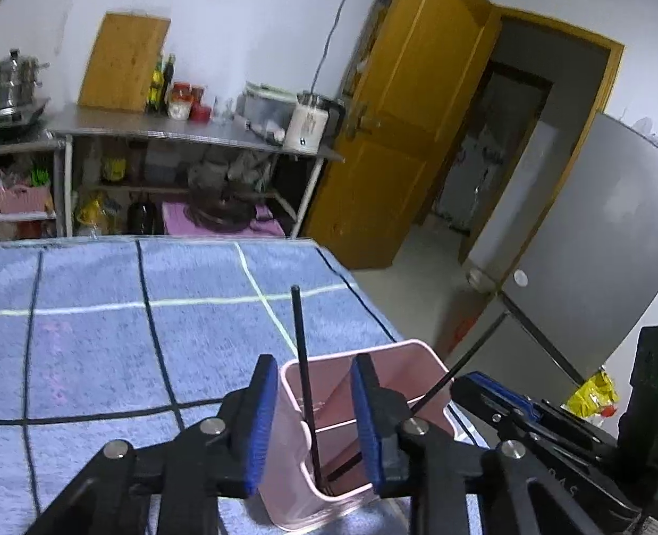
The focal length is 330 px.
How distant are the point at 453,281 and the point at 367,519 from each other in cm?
252.5

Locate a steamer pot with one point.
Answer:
(11, 79)

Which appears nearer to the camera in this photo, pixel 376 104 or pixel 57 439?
pixel 57 439

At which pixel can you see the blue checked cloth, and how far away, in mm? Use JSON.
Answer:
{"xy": [104, 340], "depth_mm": 300}

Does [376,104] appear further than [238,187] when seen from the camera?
No

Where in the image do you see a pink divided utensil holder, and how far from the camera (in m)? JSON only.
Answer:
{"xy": [402, 372], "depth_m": 0.295}

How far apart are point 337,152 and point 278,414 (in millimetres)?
1389

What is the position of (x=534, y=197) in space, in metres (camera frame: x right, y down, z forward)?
(1.776, -0.614, 2.380)

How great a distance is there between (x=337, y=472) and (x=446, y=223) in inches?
150.32

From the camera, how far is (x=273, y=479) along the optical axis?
0.22m

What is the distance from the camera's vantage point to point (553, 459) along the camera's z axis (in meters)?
0.10

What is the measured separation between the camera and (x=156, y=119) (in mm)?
1070

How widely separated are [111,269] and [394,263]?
2.16 m

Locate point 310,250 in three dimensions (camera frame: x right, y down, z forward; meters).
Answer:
(-0.034, -0.031, 0.616)

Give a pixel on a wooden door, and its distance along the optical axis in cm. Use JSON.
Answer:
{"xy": [418, 100], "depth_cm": 149.5}

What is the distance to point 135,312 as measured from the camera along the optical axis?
35.1 centimetres

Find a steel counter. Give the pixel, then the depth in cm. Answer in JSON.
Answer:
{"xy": [190, 127], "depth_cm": 108.5}

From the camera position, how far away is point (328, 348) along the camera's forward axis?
43.5 cm

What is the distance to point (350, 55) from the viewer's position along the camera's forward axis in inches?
59.79

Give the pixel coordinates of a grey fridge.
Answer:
(604, 255)

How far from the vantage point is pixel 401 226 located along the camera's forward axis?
6.798ft

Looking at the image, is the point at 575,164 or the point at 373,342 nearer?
the point at 373,342

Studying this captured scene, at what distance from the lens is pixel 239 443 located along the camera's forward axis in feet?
0.23
